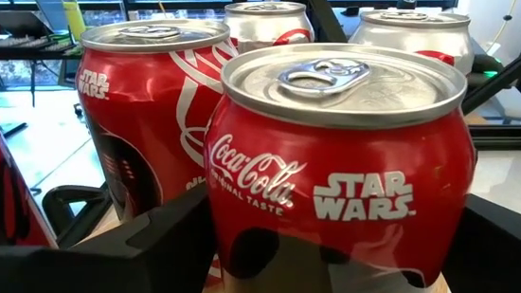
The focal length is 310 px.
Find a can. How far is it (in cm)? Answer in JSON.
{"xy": [339, 153], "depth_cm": 6.0}
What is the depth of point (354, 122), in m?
0.059
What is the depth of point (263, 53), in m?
0.088
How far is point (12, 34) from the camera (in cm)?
185.7
